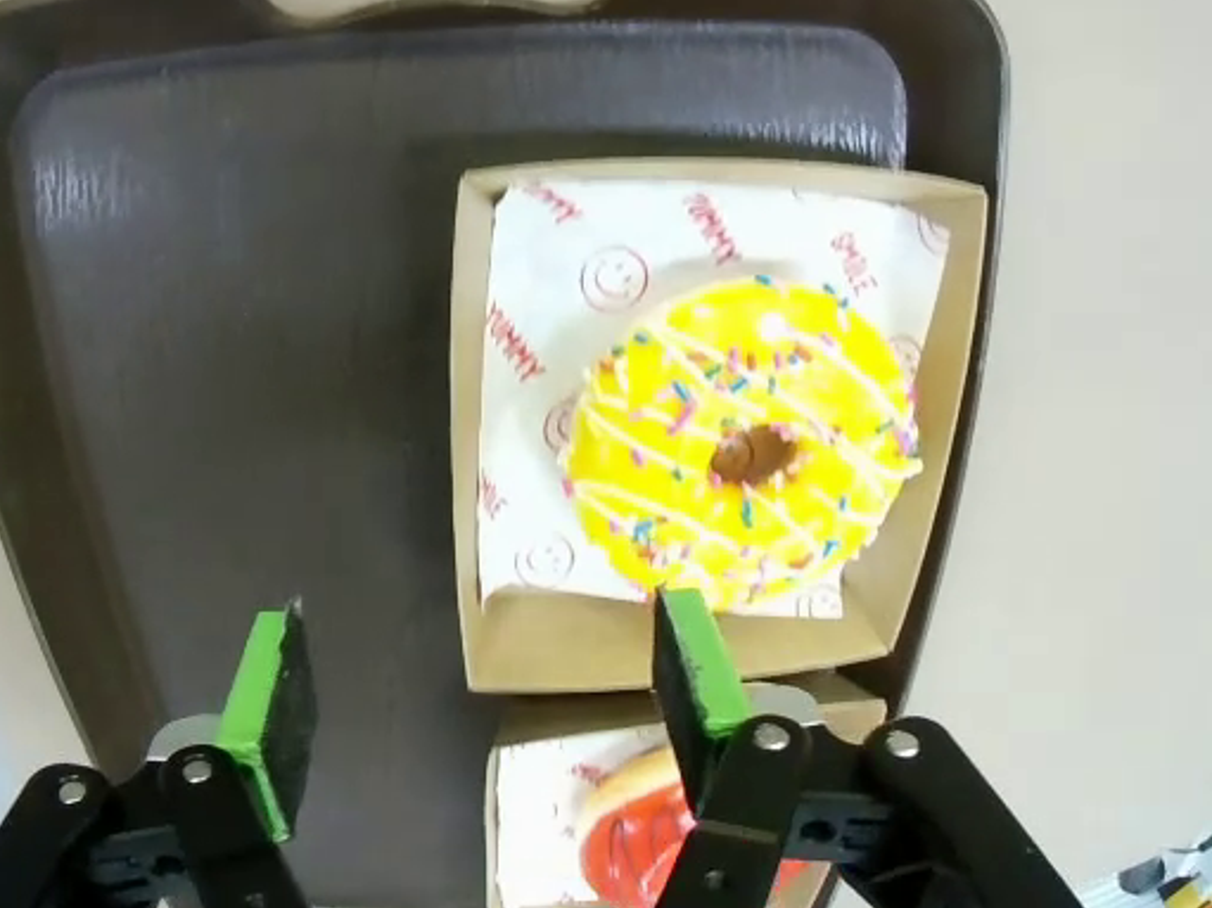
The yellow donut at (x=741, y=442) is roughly 94 millimeters across.
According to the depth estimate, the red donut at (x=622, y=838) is 268 millimeters from the camera.
